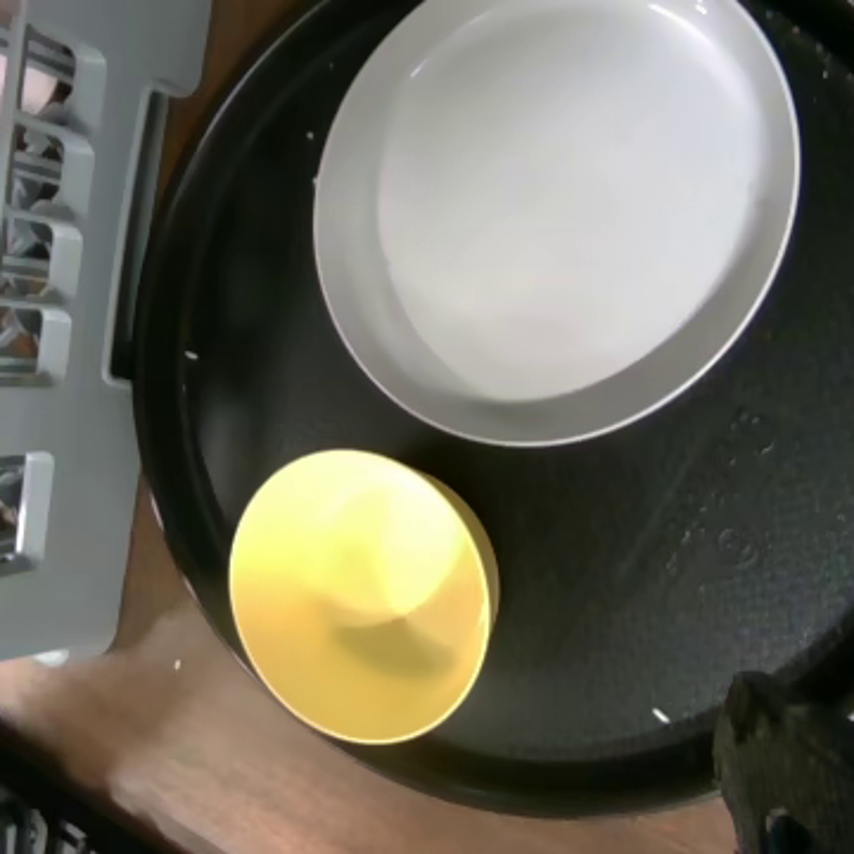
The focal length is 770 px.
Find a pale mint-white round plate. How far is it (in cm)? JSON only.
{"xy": [558, 214], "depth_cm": 30.8}
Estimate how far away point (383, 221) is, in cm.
34.6
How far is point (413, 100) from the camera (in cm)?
33.4
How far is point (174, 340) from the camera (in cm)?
40.7
